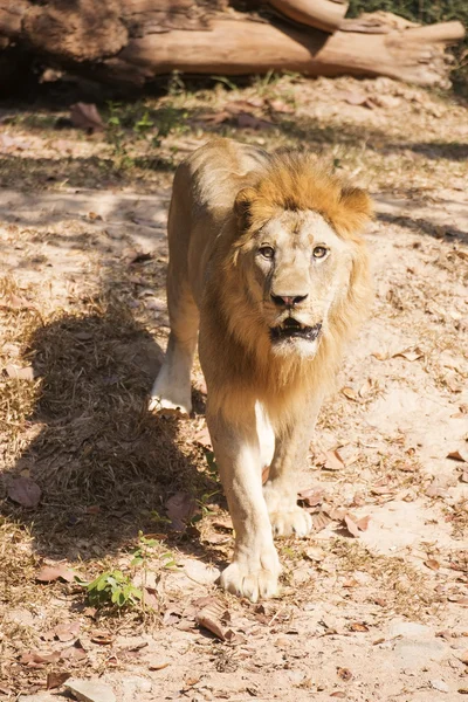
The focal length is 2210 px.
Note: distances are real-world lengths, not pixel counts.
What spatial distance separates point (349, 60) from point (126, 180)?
501 centimetres

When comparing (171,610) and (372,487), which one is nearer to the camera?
(171,610)

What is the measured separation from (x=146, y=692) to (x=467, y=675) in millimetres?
1174

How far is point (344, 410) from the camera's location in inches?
489

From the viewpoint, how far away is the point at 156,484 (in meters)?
11.1

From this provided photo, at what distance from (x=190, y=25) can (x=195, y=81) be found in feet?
3.58

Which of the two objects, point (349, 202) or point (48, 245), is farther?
point (48, 245)

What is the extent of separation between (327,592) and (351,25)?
39.1 feet

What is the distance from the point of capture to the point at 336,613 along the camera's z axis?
9028mm

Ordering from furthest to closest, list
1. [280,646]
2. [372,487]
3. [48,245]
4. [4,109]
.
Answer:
[4,109], [48,245], [372,487], [280,646]

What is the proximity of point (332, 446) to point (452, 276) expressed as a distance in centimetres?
251

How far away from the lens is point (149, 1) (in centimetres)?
1902

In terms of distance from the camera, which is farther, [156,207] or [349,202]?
[156,207]

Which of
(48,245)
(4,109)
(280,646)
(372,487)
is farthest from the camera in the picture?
(4,109)

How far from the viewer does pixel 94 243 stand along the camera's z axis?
14.1 meters

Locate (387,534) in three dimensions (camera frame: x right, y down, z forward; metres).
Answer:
(0.73, 0.87, 10.43)

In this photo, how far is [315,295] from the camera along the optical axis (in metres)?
8.41

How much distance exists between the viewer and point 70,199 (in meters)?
15.1

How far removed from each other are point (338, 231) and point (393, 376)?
13.5 ft

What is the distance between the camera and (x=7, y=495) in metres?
10.6

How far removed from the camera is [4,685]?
25.7 feet

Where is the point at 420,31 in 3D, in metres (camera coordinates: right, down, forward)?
(1.78, -3.05, 21.05)

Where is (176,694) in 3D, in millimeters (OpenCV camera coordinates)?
(-206, 1219, 7831)
